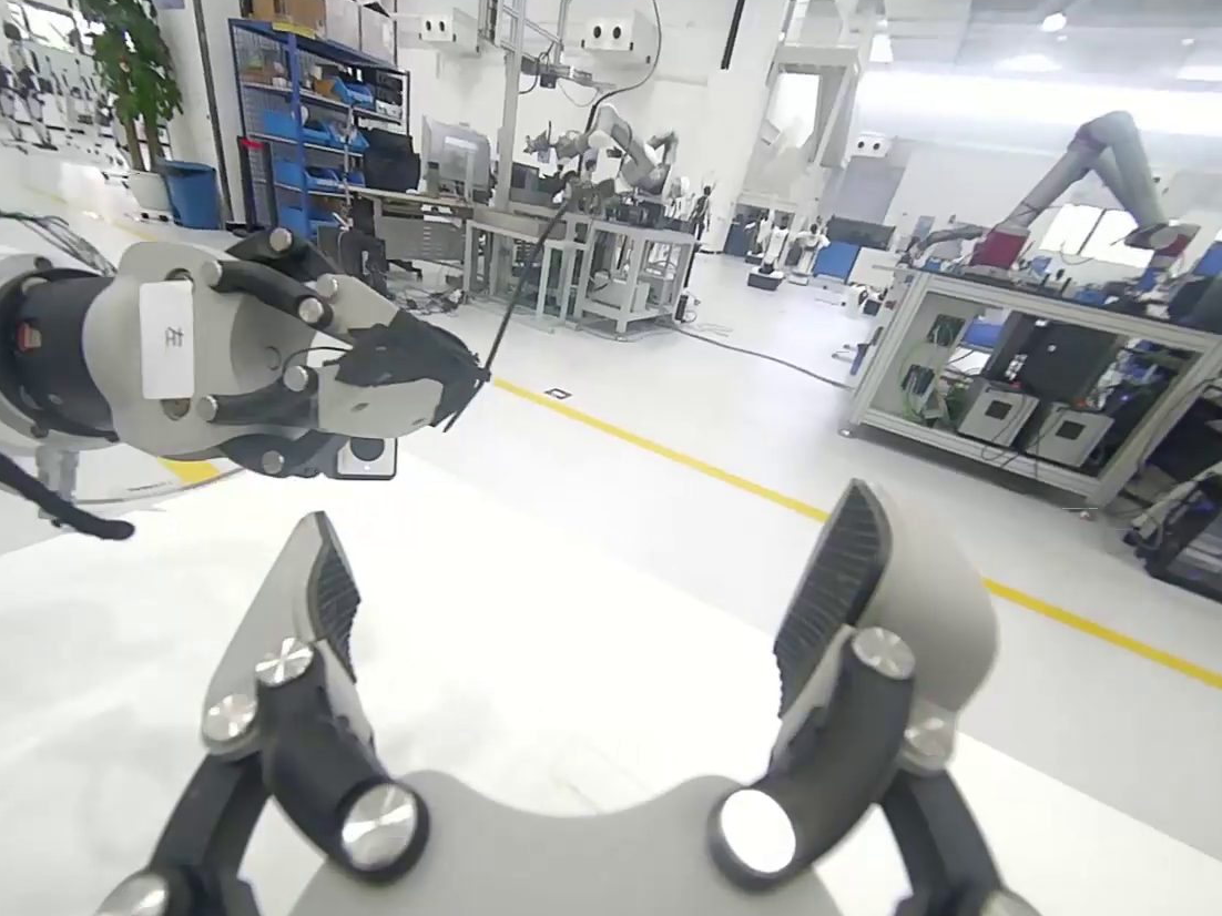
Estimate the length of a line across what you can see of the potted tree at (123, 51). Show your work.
Real span ~ 55.4 cm
Edge pixels: (93, 63), (162, 36)
Apparent span = sqrt((162 - 93)**2 + (63 - 36)**2) = 74 px
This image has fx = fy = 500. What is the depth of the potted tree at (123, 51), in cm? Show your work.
Distance from the camera = focal length * real span / apparent span = 500 * 55.4 / 74 = 374.3 cm
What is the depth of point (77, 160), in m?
4.497
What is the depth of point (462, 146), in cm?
385.7
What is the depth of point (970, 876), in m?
0.060
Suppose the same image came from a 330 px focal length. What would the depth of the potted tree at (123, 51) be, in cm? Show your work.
Distance from the camera = focal length * real span / apparent span = 330 * 55.4 / 74 = 247.1 cm
